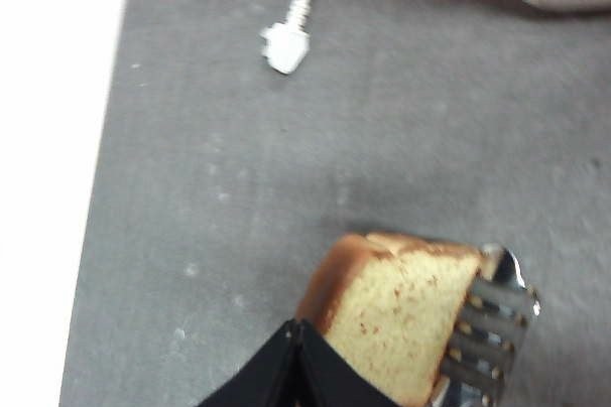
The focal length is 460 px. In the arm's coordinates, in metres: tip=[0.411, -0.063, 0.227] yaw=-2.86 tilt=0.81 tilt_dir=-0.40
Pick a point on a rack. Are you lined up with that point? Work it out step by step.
Rack: pixel (480, 344)
Where the gripper would land if it went straight down: (504, 311)
Offset right in the picture: about -0.016 m
Offset up in the picture: about -0.022 m
Picture right, in the arm's axes = (cos(yaw), sin(yaw)) = (cos(-2.86), sin(-2.86)) = (-0.961, -0.278)
Picture up, in the arm's axes = (-sin(yaw), cos(yaw)) = (0.278, -0.961)
Move = offset right * picture right + offset up * picture up = -0.016 * (-0.961, -0.278) + (-0.022) * (0.278, -0.961) = (0.009, 0.026) m
Goal = tip + move = (0.411, -0.063) + (0.009, 0.026) = (0.420, -0.037) m
Length of the move = sqrt(0.009^2 + 0.026^2) = 0.028 m
Lined up (within 0.02 m)? 0.028 >= 0.02, so no
